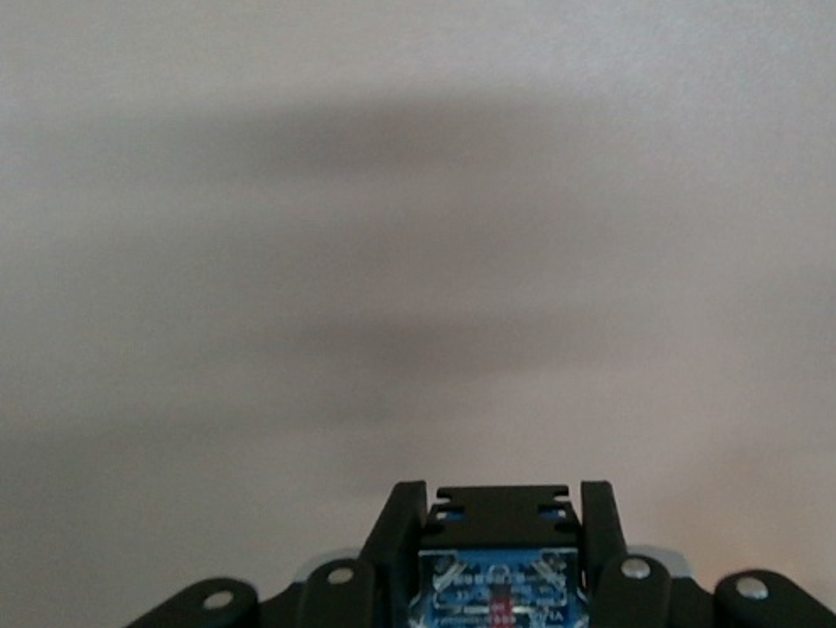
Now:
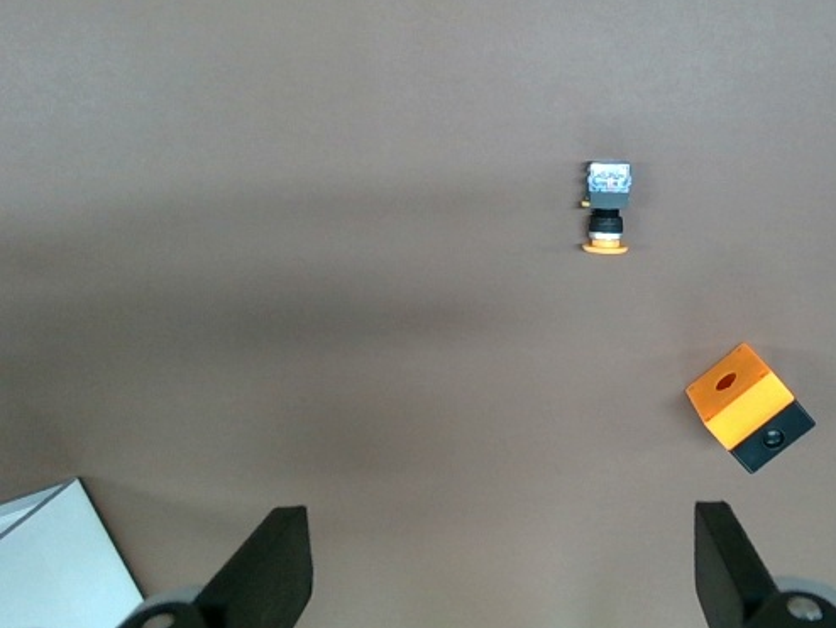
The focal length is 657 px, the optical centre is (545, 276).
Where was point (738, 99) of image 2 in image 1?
[739, 182]
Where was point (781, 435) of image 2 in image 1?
out of view
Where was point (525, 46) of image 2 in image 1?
[319, 106]
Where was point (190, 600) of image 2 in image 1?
on the gripper
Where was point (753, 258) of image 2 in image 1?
[774, 451]
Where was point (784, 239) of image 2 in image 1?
[827, 418]
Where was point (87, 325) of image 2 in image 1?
out of view
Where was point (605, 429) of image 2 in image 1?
out of view
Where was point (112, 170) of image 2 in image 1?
out of view
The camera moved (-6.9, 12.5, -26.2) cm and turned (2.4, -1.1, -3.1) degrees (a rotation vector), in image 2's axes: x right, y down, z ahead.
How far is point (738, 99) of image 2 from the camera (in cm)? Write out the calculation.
In image 1: (739, 182)
Lens distortion: small
With the camera's turn undone = (739, 182) rotated by (-2.4, 1.1, 3.1) degrees = (756, 220)
Disparity in y = 220 - 99 = 121 px
Pixels from centre = 220 - 276 = -56 px
Depth = (focal length * move down - pixels from centre * move ahead) / disparity = (657 * 12.5 - (-56) * (-26.2)) / 121 = (8212.5 - 1467.2) / 121 = 6745.3 / 121 = 55.7 cm
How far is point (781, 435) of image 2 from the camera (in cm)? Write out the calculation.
In image 1: out of view, so can't triangulate
Depth by eye ≈ 55.0 cm
